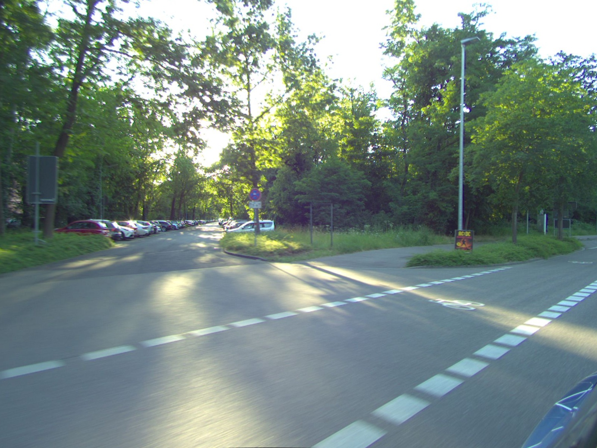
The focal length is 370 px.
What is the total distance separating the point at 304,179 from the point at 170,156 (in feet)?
127

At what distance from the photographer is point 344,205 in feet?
99.1

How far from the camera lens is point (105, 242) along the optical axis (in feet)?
70.5

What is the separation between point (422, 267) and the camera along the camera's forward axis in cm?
1335

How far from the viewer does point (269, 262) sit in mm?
14476

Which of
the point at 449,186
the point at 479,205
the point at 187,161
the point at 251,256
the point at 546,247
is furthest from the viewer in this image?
the point at 187,161

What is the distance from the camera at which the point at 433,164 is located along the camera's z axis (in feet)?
93.6

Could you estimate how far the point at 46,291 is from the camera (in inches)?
311

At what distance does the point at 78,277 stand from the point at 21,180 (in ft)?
33.8

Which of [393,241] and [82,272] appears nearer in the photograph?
[82,272]

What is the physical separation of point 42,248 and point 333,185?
2095cm

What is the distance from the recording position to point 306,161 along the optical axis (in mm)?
39101

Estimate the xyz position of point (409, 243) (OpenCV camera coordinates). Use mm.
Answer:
(6412, 1077, 22106)

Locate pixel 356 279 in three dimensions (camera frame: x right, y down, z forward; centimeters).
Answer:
(158, 145, 1029)

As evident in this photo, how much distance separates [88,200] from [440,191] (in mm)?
34154

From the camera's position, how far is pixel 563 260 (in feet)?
53.2

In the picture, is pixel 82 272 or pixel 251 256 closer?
pixel 82 272

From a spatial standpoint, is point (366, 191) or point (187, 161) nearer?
point (366, 191)

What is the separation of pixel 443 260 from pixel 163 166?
5430 cm

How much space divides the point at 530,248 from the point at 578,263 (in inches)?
80.7

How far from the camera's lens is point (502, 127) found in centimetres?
1756

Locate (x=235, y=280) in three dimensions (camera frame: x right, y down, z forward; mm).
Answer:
(-1651, 1408, 9549)

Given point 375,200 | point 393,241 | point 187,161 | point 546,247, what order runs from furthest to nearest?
point 187,161, point 375,200, point 393,241, point 546,247
